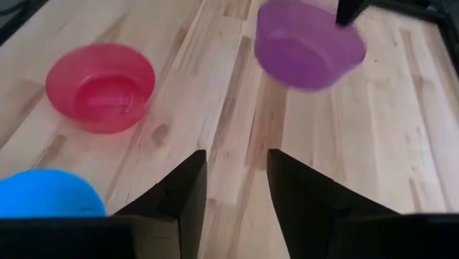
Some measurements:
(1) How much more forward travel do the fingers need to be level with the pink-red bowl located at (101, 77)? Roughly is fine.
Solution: 25 centimeters
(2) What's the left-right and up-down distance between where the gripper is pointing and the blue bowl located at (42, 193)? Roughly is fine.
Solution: left: 18 centimeters; down: 10 centimeters
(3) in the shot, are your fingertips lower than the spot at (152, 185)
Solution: no
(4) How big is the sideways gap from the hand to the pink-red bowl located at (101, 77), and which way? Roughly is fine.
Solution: left: 17 centimeters
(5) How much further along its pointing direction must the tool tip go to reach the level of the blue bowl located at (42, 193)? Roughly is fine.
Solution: 11 centimeters
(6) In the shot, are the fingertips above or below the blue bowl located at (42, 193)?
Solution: above
